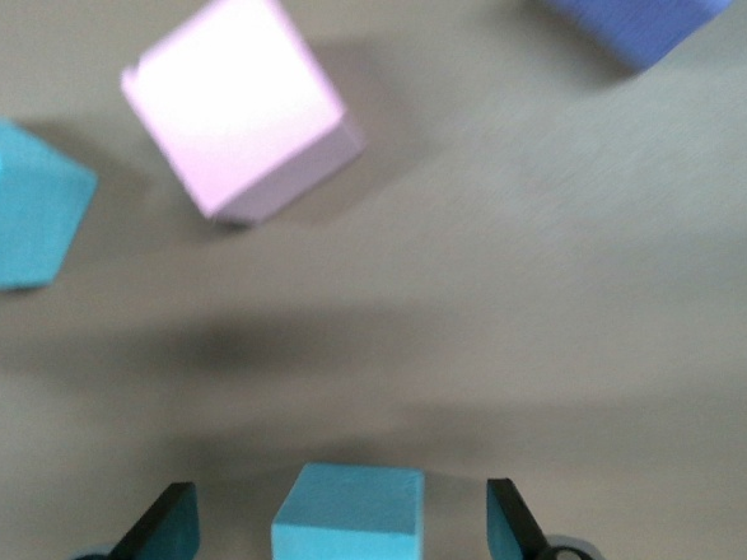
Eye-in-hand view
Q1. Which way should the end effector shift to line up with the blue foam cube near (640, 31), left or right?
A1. right

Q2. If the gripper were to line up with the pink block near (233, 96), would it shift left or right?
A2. left

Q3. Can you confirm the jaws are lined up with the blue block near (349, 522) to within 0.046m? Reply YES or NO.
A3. YES

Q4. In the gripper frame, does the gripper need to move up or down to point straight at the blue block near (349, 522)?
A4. down

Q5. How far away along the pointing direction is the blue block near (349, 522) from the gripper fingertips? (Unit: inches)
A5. 1.2

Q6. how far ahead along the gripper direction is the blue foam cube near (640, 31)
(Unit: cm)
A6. 4.0

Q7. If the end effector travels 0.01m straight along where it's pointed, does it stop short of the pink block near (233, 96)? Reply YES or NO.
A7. YES

